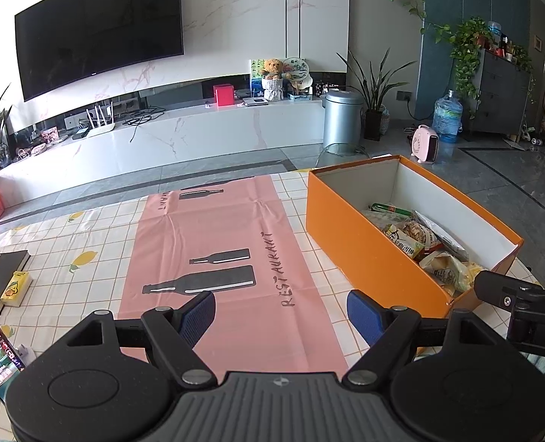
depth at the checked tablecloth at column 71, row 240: 1.6 feet
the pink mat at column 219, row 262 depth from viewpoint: 1.4 feet
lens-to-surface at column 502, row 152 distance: 6.6 feet
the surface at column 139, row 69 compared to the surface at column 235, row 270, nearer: The surface at column 235, row 270
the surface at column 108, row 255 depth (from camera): 1.5 feet
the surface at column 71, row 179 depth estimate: 5.0 feet
